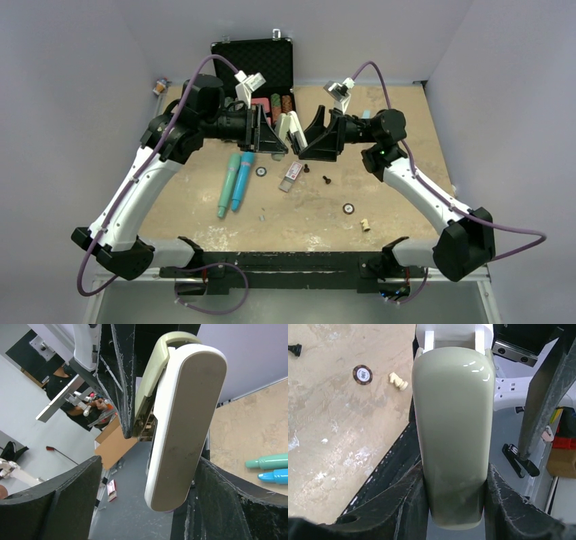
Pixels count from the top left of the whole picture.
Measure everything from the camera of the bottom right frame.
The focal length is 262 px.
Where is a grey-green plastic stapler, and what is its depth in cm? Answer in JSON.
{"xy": [453, 414], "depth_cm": 8.8}
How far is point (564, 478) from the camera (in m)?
2.953
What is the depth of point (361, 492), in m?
0.491
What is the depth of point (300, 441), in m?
0.424
